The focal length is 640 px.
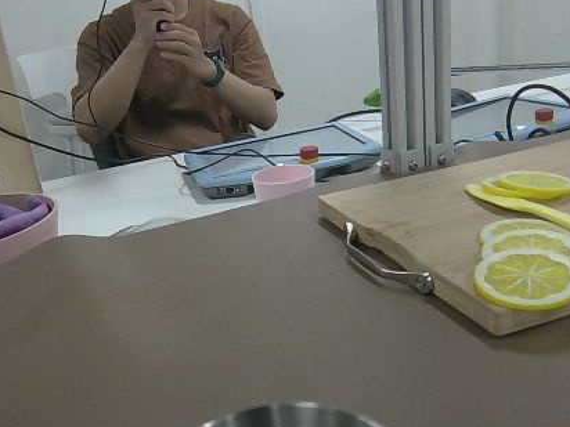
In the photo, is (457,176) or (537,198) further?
(457,176)

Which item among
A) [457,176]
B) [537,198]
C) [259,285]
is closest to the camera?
[259,285]

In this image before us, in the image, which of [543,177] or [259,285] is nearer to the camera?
[259,285]

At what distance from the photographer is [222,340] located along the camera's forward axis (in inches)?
14.93

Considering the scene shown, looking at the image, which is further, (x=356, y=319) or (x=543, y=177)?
(x=543, y=177)

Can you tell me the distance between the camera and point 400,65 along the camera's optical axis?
23.48 inches

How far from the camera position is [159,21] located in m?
1.29

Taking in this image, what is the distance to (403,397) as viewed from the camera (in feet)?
1.03

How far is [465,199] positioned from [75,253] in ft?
1.05

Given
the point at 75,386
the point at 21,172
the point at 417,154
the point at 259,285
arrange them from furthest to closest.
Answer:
the point at 21,172 → the point at 417,154 → the point at 259,285 → the point at 75,386

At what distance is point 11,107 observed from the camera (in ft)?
3.44

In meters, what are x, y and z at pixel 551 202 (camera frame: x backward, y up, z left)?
(-0.485, 0.008, -0.197)

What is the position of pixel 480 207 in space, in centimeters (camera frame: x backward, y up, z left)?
(-48.8, 0.4, -14.7)

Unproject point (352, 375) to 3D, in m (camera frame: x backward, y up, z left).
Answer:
(-0.333, -0.084, -0.035)

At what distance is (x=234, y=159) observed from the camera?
1066 millimetres

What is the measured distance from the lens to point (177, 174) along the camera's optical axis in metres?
1.13

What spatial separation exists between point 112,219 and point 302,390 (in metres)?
0.67

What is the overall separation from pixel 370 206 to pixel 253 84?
1.10 metres

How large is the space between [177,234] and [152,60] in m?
1.07

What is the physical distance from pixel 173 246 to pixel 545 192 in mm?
291

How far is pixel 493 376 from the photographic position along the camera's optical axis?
0.32 meters

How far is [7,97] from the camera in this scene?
1.04m

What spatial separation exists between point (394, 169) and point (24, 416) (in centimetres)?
41.1
